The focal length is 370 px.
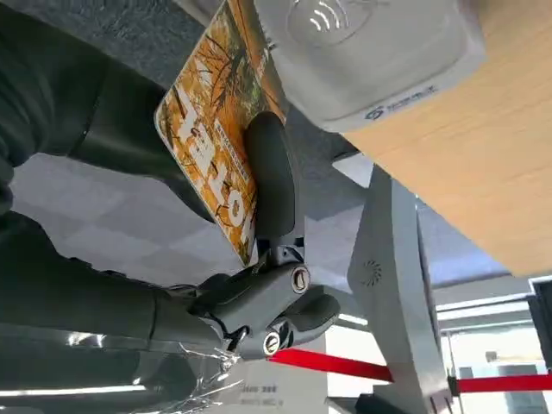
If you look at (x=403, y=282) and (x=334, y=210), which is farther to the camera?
(x=334, y=210)

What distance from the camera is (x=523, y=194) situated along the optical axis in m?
0.322

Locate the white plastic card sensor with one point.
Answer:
(373, 56)

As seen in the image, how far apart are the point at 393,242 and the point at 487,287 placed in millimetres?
2296

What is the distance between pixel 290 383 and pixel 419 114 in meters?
3.219

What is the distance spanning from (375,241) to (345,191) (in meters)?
0.535

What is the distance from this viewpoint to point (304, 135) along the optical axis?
56.42 inches

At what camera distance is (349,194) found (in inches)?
72.16

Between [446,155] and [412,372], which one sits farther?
[412,372]

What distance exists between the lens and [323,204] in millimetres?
1933

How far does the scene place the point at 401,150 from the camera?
0.267m

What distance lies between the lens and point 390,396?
1080mm

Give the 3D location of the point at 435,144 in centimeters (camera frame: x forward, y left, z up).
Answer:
(26.2, -11.2, 4.4)

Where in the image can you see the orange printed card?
[213, 147]

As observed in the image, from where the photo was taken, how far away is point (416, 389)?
3.402ft

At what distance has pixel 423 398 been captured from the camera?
1.018 metres

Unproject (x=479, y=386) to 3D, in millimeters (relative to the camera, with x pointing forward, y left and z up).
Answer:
(1283, -705, -625)

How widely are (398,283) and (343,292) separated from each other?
2240mm
